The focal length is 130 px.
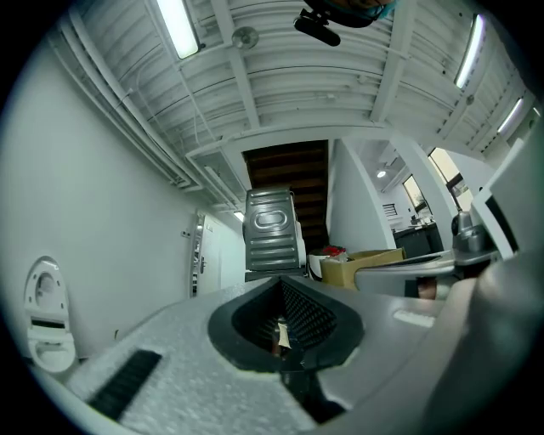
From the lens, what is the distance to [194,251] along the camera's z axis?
205.7cm

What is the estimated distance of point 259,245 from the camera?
3.615 feet

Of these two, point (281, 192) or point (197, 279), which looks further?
point (197, 279)

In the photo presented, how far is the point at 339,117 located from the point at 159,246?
119.67 inches

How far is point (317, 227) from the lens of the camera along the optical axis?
2.59 meters

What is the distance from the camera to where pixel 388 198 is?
20.970ft

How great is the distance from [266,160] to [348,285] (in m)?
1.77

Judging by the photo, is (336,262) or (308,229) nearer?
(336,262)

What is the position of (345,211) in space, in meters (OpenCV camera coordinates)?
(1.002, -0.057, 1.739)

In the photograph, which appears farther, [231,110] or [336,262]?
[231,110]

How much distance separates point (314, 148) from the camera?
1.71 meters

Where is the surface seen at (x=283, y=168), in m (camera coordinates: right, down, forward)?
(0.108, -0.711, 1.899)

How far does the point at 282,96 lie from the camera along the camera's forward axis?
115.5 centimetres

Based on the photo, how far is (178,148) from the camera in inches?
61.22

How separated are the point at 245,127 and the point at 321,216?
6.474 ft

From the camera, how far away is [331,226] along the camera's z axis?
243.2cm

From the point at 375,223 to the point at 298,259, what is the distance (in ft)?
2.69
